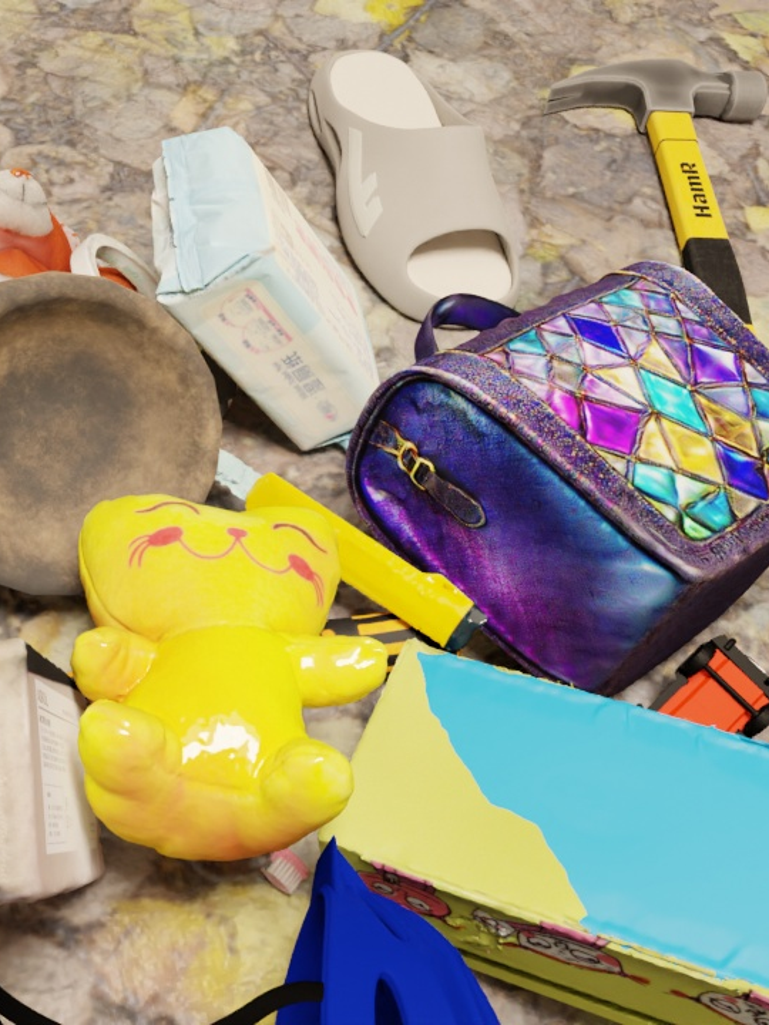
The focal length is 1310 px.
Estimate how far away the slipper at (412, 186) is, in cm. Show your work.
Edge pixels: (346, 51), (425, 316)
True span across the view ≈ 18.7 cm
Span in the image = √((425 − 346)² + (316 − 51)²) = 277 px
Depth = focal length × true span ÷ span in the image = 1310 × 18.7 ÷ 277 = 88.4 cm
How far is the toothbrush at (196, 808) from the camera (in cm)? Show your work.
Edge pixels: (88, 798), (334, 798)
True span across the view ≈ 11.6 cm
Span in the image = 334 − 88 = 246 px
Depth = focal length × true span ÷ span in the image = 1310 × 11.6 ÷ 246 = 61.8 cm
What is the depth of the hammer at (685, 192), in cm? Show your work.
Edge pixels: (746, 70), (746, 325)
True span across the view ≈ 17.9 cm
Span in the image = 325 − 70 = 255 px
Depth = focal length × true span ÷ span in the image = 1310 × 17.9 ÷ 255 = 92.0 cm
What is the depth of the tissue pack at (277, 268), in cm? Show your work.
Edge pixels: (154, 161), (358, 418)
True span across the view ≈ 18.4 cm
Span in the image = √((358 − 154)² + (418 − 161)²) = 328 px
Depth = focal length × true span ÷ span in the image = 1310 × 18.4 ÷ 328 = 73.5 cm
